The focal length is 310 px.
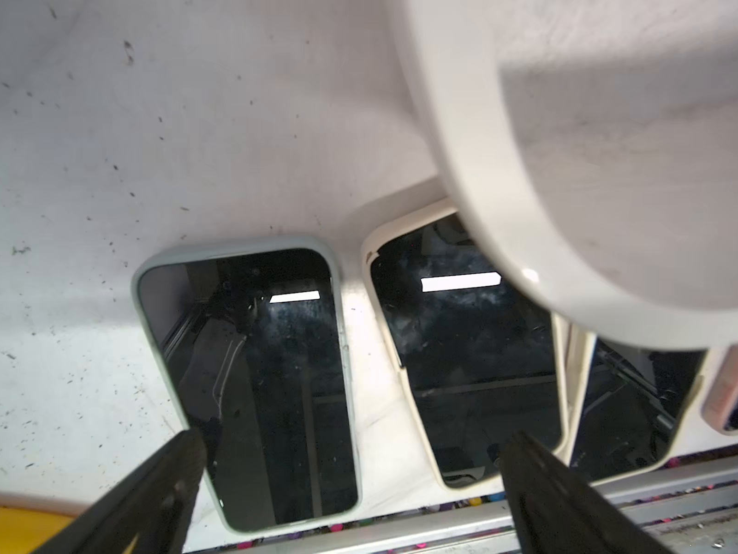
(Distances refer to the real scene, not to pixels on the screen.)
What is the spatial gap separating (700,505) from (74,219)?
1.446 ft

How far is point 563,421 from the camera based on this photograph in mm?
180

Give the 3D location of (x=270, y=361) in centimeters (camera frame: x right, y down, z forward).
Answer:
(-4.3, 3.5, 13.5)

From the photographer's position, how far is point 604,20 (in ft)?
0.358

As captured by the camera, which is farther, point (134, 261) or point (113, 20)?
point (134, 261)

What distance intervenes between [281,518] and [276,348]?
104 mm

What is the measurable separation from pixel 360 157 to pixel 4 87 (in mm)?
109

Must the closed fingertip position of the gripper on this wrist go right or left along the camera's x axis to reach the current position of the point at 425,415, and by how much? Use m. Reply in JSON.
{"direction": "right", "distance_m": 0.032}

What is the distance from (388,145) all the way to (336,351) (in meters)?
0.083

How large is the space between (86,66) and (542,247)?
131mm

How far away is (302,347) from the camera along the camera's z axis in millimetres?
134

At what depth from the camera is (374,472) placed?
0.584ft

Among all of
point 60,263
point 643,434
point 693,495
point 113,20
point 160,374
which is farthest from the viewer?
point 693,495

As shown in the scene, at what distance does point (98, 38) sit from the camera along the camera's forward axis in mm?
87

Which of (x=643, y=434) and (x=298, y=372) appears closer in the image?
(x=298, y=372)

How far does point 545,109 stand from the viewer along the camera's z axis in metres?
0.116

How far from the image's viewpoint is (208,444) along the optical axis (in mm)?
146

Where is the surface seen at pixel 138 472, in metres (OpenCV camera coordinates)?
(-0.055, 0.043, 0.072)

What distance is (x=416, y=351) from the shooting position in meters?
0.145

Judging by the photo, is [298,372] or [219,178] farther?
[298,372]

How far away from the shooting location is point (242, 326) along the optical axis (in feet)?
0.414

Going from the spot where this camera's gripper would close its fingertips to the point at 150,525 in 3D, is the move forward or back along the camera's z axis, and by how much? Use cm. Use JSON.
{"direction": "back", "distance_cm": 2.6}

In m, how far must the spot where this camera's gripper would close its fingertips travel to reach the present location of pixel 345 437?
0.068

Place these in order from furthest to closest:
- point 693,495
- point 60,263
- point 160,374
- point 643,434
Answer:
point 693,495 → point 643,434 → point 160,374 → point 60,263

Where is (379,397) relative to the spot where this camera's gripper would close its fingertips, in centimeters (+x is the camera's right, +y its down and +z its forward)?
(0.9, 0.8, 6.2)

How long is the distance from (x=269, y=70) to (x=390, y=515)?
0.244 m

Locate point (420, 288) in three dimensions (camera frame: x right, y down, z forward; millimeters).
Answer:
(22, 5, 132)
